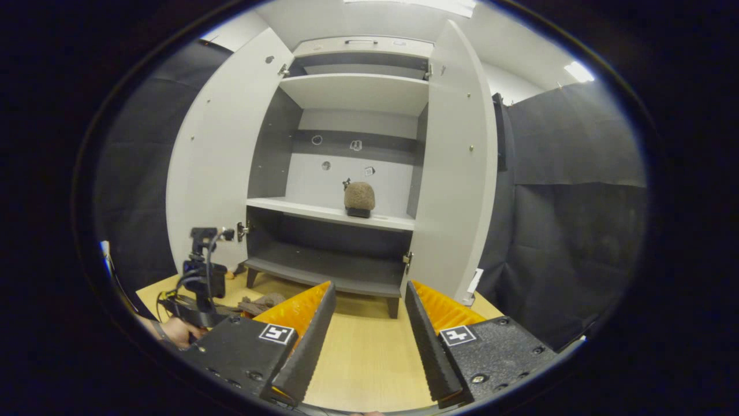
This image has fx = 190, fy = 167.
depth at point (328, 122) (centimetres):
65
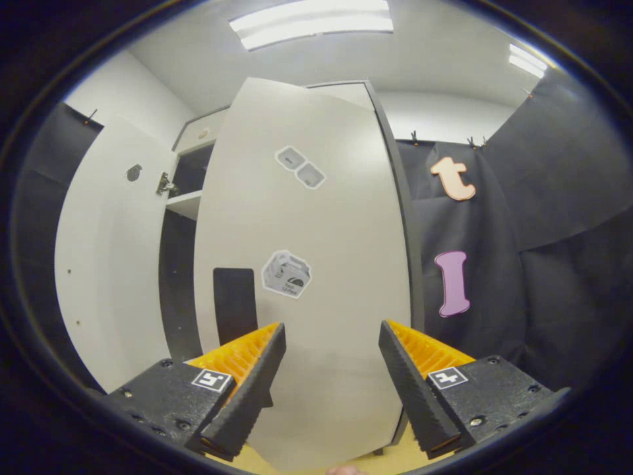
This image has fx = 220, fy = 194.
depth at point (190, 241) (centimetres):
49
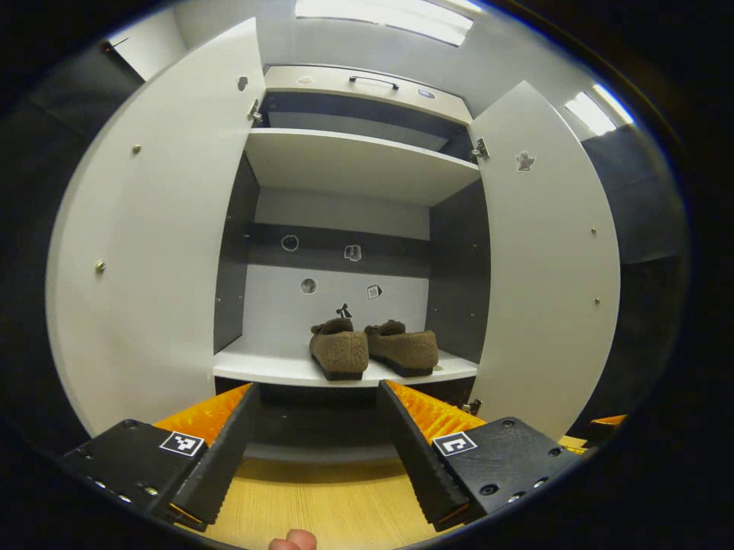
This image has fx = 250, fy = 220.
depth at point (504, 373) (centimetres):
34
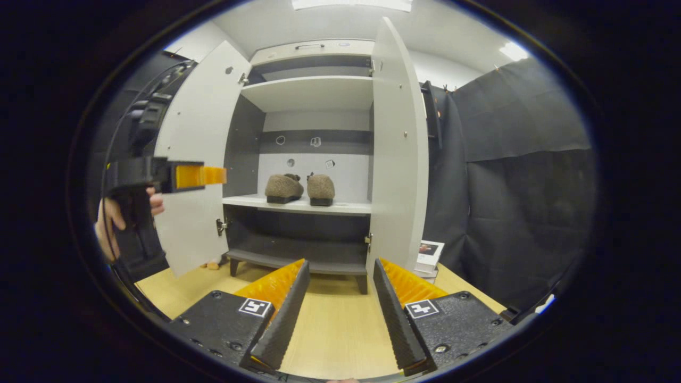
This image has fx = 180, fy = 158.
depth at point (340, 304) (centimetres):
40
